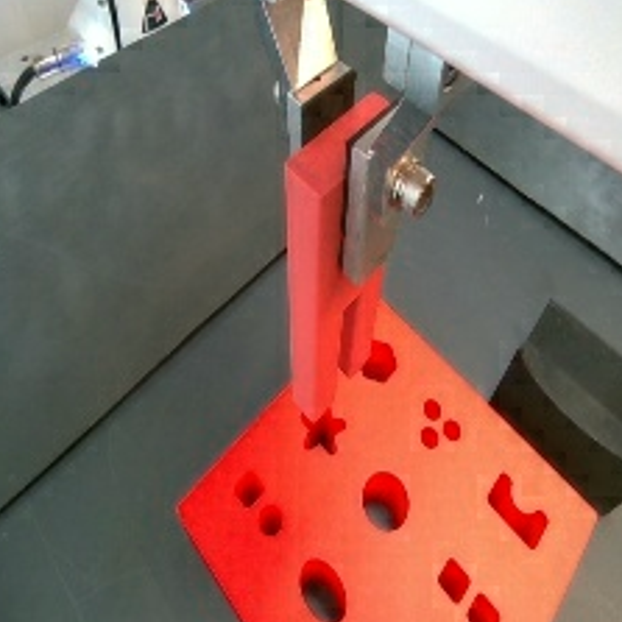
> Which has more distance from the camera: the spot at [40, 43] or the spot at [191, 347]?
Of the two, the spot at [191, 347] and the spot at [40, 43], the farther is the spot at [40, 43].
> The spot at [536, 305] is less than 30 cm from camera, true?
No
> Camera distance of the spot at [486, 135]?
In this image, the depth of the spot at [486, 135] is roughly 58.7 cm.
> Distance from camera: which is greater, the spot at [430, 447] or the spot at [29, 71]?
Seen from the camera, of the spot at [430, 447] and the spot at [29, 71] the further one is the spot at [29, 71].
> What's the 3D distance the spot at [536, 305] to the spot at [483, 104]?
The distance from the spot at [536, 305] to the spot at [483, 104] is 22.9 cm.
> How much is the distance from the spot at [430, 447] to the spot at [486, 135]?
The straight-line distance between the spot at [430, 447] and the spot at [486, 135] is 37.1 cm.
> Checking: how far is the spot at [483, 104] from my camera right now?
The z-distance from the camera to the spot at [483, 104] is 58.8 cm.
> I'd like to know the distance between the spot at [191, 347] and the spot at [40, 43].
The actual distance between the spot at [191, 347] and the spot at [40, 43] is close to 44.0 cm.
